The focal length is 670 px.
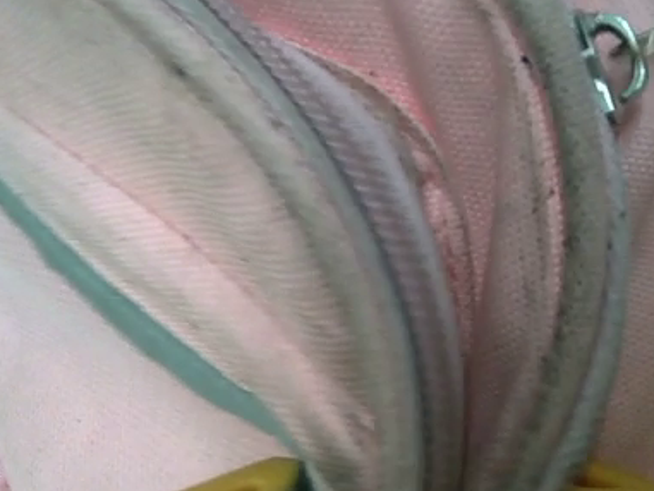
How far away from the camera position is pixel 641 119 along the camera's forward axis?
8.9 cm

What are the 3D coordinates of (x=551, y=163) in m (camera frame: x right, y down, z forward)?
(0.025, -0.009, 0.071)

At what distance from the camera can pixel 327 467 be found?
0.080 metres

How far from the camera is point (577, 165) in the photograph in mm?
70

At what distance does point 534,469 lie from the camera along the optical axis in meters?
0.073

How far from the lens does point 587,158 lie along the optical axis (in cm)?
7.0

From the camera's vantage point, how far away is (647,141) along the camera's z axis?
0.089m

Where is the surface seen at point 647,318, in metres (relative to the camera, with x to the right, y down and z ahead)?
(0.044, 0.010, 0.087)

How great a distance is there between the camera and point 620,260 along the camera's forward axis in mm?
70

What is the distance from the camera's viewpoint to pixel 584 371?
6.9 cm

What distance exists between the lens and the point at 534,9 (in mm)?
72

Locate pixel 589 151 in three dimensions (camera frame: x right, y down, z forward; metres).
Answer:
(0.028, -0.010, 0.070)
